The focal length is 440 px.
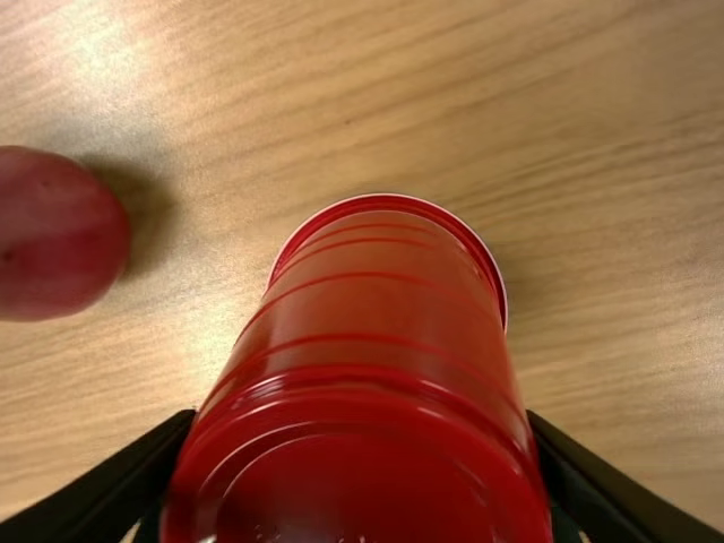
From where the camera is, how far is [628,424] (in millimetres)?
177

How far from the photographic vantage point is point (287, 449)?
0.067m

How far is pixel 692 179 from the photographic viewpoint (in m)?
0.153

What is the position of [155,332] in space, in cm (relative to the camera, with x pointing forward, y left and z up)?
(19.0, 8.6, -2.5)

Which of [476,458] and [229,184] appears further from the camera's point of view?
[229,184]

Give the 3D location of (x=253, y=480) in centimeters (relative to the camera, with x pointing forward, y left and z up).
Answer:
(7.0, 1.6, -3.3)

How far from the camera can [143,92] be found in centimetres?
16.6

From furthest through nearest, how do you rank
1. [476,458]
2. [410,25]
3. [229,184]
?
[229,184] > [410,25] > [476,458]

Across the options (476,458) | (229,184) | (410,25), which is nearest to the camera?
(476,458)

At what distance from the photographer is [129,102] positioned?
16.7 cm

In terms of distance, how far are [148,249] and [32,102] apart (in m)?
0.072

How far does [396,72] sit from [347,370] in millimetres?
124

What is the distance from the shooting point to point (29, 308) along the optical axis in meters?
0.139

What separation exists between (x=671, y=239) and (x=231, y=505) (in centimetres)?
16.9

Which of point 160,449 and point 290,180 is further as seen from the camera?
point 290,180

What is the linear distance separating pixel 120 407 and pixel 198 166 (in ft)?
0.387

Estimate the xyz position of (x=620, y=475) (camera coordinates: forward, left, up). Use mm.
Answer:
(64, -39, -30)

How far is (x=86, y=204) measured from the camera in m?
0.149

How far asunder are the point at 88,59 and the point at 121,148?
0.112 feet

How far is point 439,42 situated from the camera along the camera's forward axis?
5.95 inches

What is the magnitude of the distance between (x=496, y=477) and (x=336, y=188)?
122 mm

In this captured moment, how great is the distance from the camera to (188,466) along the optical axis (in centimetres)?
7.0

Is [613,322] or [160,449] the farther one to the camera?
[613,322]
